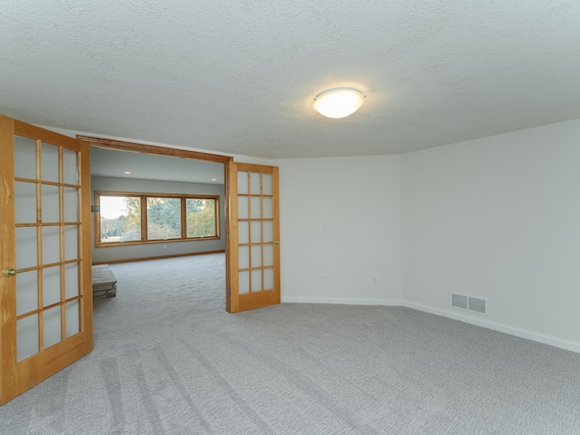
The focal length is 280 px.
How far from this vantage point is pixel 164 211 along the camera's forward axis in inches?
362

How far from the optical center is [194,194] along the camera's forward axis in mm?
9704

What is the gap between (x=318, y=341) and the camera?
9.78 ft

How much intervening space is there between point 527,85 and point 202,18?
214 centimetres

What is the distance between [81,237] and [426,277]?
4.10 m

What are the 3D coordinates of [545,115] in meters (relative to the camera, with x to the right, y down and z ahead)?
(2.32, -0.92, 2.64)

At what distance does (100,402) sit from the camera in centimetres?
199

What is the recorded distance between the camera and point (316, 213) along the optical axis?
437 cm

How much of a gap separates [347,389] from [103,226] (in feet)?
27.5

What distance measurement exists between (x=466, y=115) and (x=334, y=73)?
1.56m

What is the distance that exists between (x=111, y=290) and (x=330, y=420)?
4256 millimetres

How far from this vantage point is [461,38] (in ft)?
4.72

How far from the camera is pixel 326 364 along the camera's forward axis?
2521mm

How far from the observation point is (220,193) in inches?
402

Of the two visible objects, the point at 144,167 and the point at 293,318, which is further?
the point at 144,167

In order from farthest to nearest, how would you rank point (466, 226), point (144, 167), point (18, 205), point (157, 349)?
point (144, 167), point (466, 226), point (157, 349), point (18, 205)

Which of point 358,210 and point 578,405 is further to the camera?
point 358,210

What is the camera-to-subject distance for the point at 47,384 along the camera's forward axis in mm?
2193

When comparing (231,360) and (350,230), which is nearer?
(231,360)

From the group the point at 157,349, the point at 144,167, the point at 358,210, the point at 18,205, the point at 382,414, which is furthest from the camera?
the point at 144,167

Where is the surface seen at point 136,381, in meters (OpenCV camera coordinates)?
(-1.23, 1.32, 2.25)

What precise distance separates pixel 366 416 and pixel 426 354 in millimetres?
1142

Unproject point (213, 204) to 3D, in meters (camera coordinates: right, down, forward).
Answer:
(-2.79, -0.47, 10.36)
